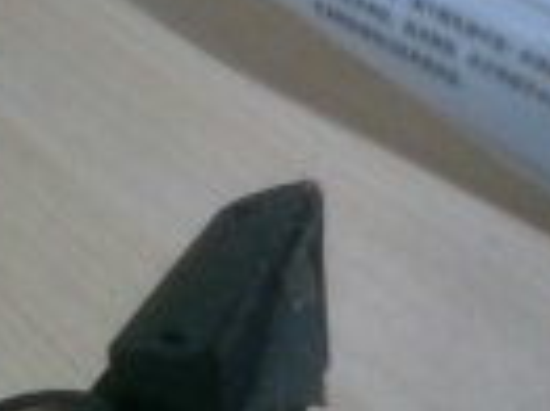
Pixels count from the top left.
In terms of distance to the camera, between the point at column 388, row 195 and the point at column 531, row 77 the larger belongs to the point at column 388, row 195.
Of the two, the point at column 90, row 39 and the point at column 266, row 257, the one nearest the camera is the point at column 266, row 257.
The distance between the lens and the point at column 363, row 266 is 6.2 in.
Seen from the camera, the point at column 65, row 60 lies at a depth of 7.8 in.
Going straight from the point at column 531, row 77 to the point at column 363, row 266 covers 1.7 in.
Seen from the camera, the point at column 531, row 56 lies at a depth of 5.5 in.
